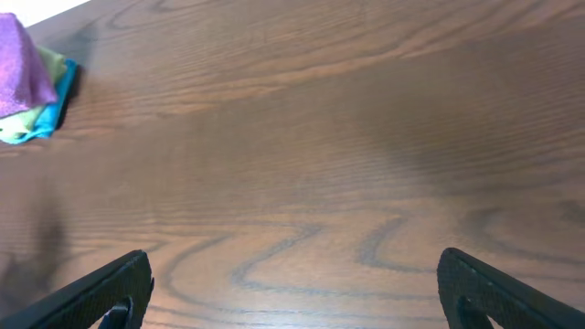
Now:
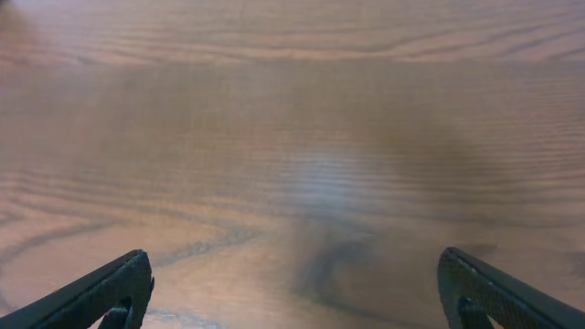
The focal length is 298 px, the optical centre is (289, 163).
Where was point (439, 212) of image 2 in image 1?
[454, 188]
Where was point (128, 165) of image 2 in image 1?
[221, 193]
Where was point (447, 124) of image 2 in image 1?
[455, 110]
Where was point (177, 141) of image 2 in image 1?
[249, 168]
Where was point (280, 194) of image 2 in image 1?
[332, 195]
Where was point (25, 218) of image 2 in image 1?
[170, 242]
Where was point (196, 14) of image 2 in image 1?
[230, 50]
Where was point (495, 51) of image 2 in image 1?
[496, 25]
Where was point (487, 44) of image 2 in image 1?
[488, 19]
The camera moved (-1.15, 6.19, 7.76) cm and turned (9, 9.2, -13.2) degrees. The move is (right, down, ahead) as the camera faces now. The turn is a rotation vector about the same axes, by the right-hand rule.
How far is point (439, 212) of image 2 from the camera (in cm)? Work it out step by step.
Match in image 1: (454, 188)
Lens distortion: small
With the camera's turn undone = (454, 188) rotated by (-9, -9.2, 13.2) degrees = (386, 263)
Parallax in x = 386 - 439 = -53 px
Pixels from centre = 386 - 289 = 97 px
Depth = (focal length * move right - pixels from centre * move ahead) / parallax = (298 * (-1.15) - 97 * 7.76) / (-53) = (-342.7 - 752.72) / (-53) = -1095.42 / (-53) = 20.7 cm
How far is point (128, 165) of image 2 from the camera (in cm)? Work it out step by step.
Match in image 1: (221, 193)
Lens distortion: small
With the camera's turn undone = (221, 193) rotated by (-9, -9.2, 13.2) degrees = (155, 220)
Parallax in y = 220 - 165 = 55 px
Pixels from centre = 220 - 163 = 57 px
Depth = (focal length * move down - pixels from centre * move ahead) / parallax = (298 * 6.19 - 57 * 7.76) / 55 = (1844.62 - 442.32) / 55 = 1402.3 / 55 = 25.5 cm
